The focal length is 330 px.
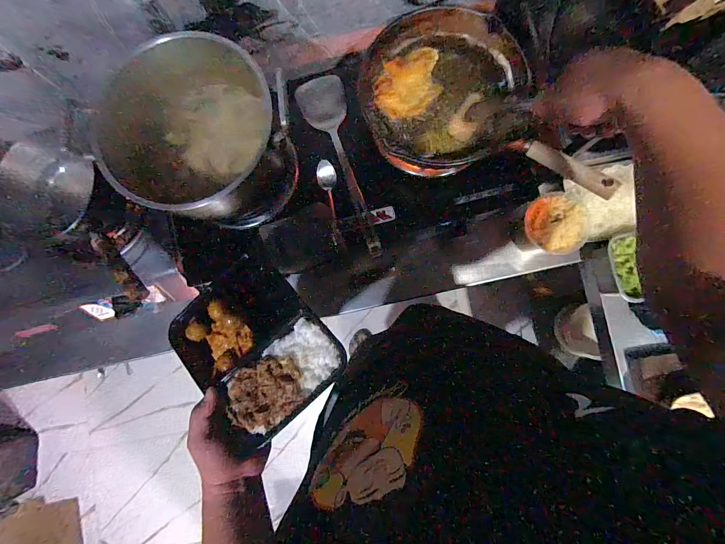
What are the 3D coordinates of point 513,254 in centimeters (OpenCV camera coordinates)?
(32.5, -3.8, 71.8)

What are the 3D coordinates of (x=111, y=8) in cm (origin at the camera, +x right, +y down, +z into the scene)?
(-38.2, -40.2, 50.9)

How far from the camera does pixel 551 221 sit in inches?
23.81

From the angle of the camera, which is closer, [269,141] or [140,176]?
[140,176]

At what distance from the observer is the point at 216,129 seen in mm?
587

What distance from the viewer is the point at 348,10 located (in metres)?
0.597

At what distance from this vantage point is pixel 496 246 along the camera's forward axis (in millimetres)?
710

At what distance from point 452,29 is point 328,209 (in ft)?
1.293

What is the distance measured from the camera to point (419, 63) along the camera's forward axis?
60.9 cm

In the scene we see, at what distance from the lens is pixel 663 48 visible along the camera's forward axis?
395 mm

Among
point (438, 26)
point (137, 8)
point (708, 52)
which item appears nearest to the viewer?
point (708, 52)

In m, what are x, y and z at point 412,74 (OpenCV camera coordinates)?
(0.091, -0.359, 0.608)

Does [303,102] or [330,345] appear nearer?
[330,345]

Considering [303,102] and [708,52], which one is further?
[303,102]

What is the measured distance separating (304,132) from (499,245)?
46.2 cm

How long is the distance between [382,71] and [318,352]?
1.671 ft

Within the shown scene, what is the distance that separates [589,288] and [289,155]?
68.3cm

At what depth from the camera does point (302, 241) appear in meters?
0.675

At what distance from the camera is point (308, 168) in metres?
0.658

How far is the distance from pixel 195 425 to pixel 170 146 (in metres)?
0.444

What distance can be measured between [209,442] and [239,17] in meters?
0.642

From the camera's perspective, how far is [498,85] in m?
0.592

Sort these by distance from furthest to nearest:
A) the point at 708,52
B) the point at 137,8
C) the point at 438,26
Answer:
the point at 438,26 → the point at 137,8 → the point at 708,52
